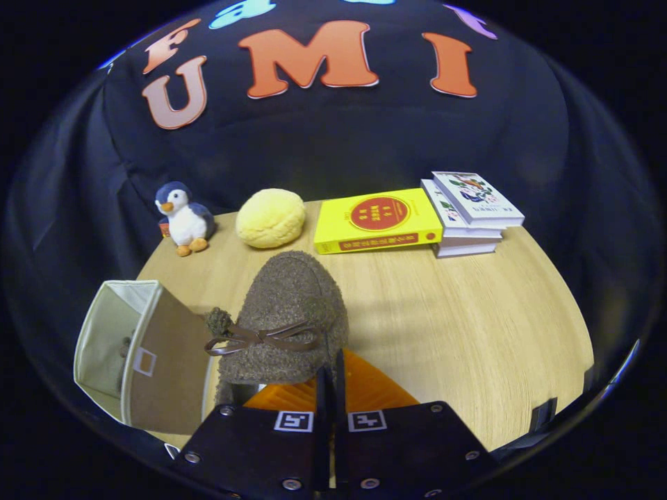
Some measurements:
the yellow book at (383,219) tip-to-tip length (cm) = 27.4
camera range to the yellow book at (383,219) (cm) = 48.5
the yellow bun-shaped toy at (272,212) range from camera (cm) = 48.7
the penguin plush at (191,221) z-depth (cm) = 54.8
